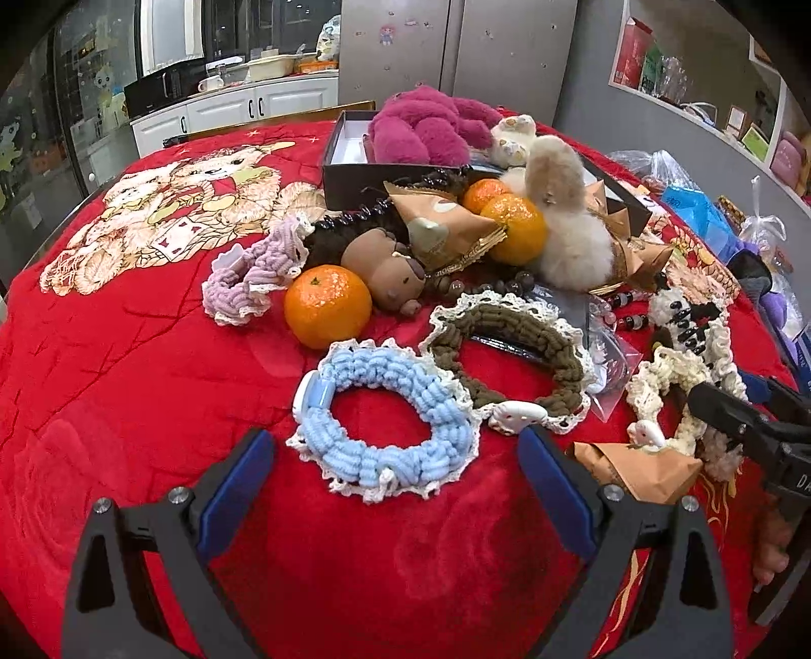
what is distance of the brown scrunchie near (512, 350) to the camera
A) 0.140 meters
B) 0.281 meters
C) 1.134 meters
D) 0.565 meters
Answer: A
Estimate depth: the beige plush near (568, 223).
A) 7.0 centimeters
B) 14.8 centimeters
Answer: B
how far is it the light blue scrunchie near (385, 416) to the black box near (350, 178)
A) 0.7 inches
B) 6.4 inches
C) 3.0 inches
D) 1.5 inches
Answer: B
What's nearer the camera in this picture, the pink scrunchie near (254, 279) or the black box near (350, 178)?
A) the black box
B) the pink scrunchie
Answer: B
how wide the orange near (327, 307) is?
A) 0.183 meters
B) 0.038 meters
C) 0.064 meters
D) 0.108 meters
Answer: B
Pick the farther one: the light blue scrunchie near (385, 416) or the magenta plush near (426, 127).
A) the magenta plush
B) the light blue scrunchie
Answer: A
